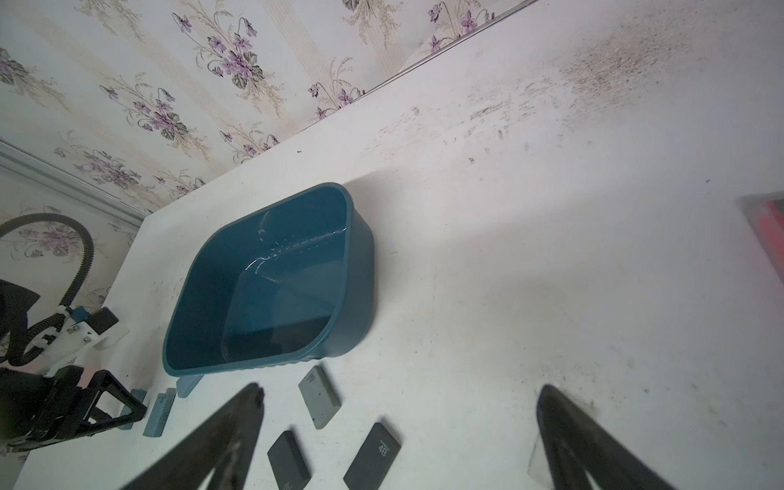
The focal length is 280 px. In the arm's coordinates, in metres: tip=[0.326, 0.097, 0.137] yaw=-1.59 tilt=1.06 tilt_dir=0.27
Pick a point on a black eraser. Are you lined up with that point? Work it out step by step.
Black eraser: pixel (366, 473)
Spot straight below the gripper: (481, 409)
Offset right in the picture: about -0.089 m
Offset up in the picture: about -0.040 m
Picture right, in the arm's axes = (cos(yaw), sin(yaw)) = (cos(-1.59), sin(-1.59)) = (-0.019, -1.000)
Picture up, in the arm's axes = (-sin(yaw), cos(yaw)) = (1.000, -0.019)
Move = offset right * picture right + offset up * picture up = -0.089 * (-0.019, -1.000) + (-0.040) * (1.000, -0.019) = (-0.038, 0.090) m
Target = tip + move = (0.326, 0.097) + (-0.038, 0.090) = (0.288, 0.187) m
Length of the move = sqrt((-0.038)^2 + 0.090^2) = 0.098 m
Lined up (within 0.02 m)? 0.098 >= 0.02, so no
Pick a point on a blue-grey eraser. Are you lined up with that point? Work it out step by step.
Blue-grey eraser: pixel (156, 422)
Spot straight below the gripper: (481, 409)
Offset right in the picture: about -0.396 m
Offset up in the picture: about -0.015 m
Picture right, in the arm's axes = (cos(yaw), sin(yaw)) = (cos(-1.59), sin(-1.59)) = (-0.019, -1.000)
Picture up, in the arm's axes = (-sin(yaw), cos(yaw)) = (1.000, -0.019)
Move = offset right * picture right + offset up * picture up = -0.396 * (-0.019, -1.000) + (-0.015) * (1.000, -0.019) = (-0.007, 0.396) m
Target = tip + move = (0.326, 0.097) + (-0.007, 0.396) = (0.319, 0.493) m
Length of the move = sqrt((-0.007)^2 + 0.396^2) = 0.396 m
Lined up (within 0.02 m)? 0.396 >= 0.02, so no
